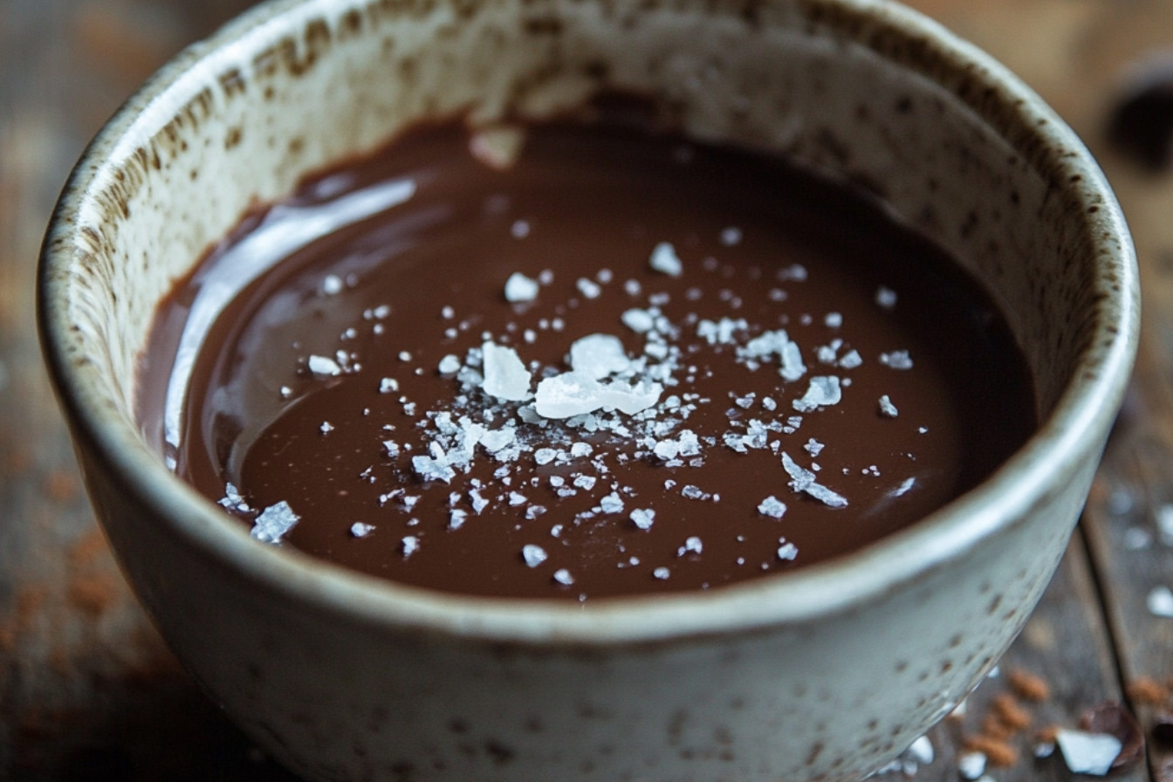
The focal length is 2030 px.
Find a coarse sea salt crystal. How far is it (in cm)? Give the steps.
Location: (593, 395)
Endpoints: (535, 396), (663, 392)
Size in pixels = √((663 - 535)² + (396 - 392)²) = 128 px
Actual size ≈ 1.2 cm
Distance = focal length × actual size / size in pixels = 2030 × 1.2 / 128 = 19.0 cm
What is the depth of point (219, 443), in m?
0.185
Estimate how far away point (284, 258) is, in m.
0.206
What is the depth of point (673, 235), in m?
0.208
